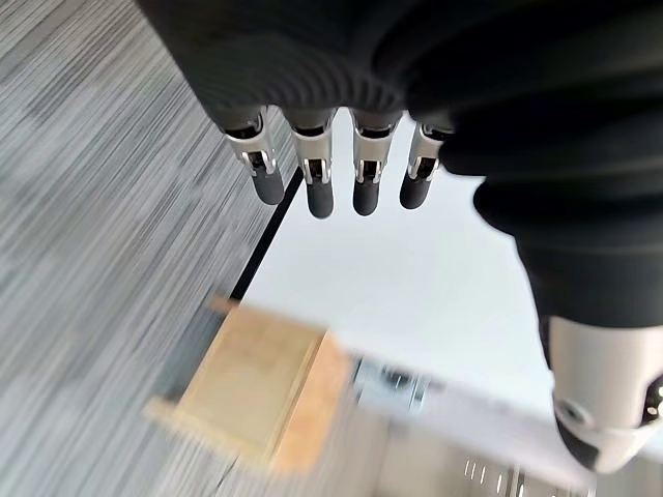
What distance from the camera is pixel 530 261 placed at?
83mm

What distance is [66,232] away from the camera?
1.998ft

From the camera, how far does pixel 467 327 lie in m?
0.857

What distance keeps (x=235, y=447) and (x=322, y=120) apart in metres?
0.825

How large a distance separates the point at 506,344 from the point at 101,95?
1037 millimetres

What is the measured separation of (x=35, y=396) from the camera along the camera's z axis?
61.2cm

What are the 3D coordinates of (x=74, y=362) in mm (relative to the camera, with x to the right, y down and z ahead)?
(-542, 197, 666)

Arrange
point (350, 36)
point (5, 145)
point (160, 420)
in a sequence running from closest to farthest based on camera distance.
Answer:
1. point (350, 36)
2. point (5, 145)
3. point (160, 420)

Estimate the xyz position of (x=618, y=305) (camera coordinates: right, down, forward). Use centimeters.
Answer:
(6.8, 1.0, 7.9)

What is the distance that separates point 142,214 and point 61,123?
22.0 centimetres

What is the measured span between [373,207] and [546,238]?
0.106m

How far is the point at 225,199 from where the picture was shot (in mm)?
954

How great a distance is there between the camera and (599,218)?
63mm

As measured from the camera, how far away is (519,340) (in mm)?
822

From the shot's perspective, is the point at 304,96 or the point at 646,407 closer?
the point at 304,96

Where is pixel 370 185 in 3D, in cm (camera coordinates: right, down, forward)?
(1.5, -3.9, 15.4)

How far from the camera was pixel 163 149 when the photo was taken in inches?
29.42

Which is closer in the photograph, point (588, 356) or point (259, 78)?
point (259, 78)

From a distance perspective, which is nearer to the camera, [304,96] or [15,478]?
[304,96]

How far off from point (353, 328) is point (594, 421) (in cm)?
80.5

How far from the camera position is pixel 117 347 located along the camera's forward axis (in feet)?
2.457

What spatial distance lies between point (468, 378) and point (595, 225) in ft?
2.796

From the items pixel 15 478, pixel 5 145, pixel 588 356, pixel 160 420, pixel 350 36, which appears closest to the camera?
pixel 350 36
